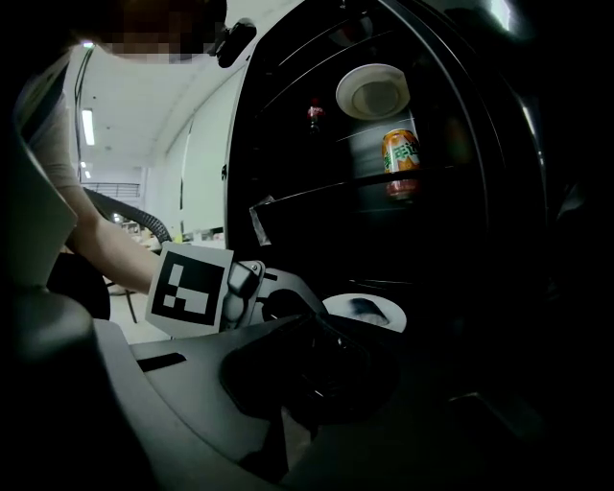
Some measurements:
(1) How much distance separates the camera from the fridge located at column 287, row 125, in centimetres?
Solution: approximately 29.5 cm
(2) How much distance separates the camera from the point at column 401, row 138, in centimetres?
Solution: approximately 16.6 cm
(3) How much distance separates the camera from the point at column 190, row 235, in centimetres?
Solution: approximately 151.7 cm
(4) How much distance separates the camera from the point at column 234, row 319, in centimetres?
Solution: approximately 12.7 cm
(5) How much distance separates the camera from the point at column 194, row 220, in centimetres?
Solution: approximately 141.4 cm
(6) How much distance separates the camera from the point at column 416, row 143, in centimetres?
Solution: approximately 16.3 cm
